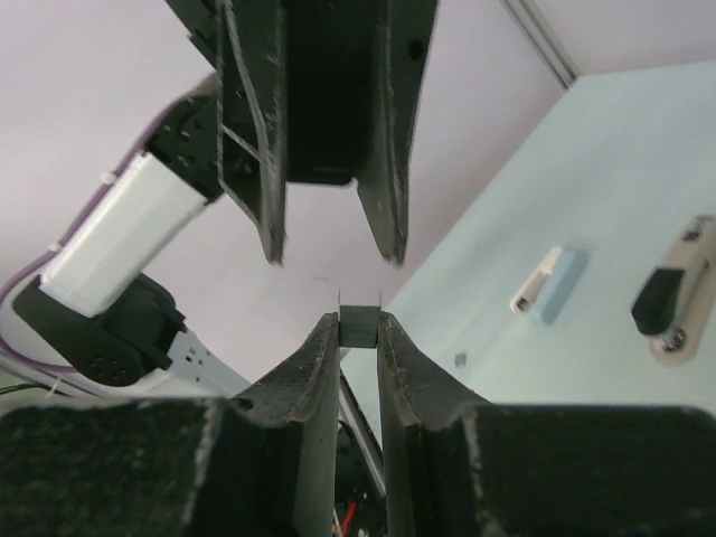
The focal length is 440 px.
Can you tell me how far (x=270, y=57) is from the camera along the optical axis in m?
0.14

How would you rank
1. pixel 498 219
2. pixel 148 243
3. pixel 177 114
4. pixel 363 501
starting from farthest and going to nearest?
pixel 498 219 > pixel 363 501 > pixel 148 243 > pixel 177 114

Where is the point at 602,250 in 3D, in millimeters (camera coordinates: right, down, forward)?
(294, -26, 535)

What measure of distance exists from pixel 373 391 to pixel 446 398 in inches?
25.89

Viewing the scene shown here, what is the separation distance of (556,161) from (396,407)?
0.73m

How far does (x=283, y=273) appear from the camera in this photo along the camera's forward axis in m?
0.80

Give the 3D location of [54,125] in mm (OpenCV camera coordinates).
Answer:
(-453, -213, 634)

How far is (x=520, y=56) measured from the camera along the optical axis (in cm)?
81.8

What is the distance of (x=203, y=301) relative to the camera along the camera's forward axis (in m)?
0.78

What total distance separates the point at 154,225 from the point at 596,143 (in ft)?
2.05

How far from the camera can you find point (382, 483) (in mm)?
567

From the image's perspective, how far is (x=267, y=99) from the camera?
0.450 ft

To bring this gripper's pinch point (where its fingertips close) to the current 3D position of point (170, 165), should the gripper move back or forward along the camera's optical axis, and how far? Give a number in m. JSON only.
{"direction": "forward", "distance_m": 0.182}

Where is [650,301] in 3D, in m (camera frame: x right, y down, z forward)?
(0.252, 0.027, 0.380)

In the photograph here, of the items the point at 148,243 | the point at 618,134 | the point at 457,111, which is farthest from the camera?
the point at 457,111

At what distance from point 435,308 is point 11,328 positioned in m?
0.65

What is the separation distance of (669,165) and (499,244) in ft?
0.80

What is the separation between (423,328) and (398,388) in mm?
639

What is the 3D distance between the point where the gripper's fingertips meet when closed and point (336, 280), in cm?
69.0

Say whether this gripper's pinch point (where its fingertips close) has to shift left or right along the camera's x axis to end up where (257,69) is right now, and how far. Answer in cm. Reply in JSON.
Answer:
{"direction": "left", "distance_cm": 3.2}

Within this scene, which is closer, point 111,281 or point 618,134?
point 111,281

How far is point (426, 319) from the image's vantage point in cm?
71.7

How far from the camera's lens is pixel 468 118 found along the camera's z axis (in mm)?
822

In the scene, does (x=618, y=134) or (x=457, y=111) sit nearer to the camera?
(x=618, y=134)

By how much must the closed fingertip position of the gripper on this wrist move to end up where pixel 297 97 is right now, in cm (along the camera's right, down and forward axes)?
(-2.4, -8.3, 1.6)

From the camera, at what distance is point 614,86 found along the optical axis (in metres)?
0.70

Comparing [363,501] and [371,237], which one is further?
[371,237]
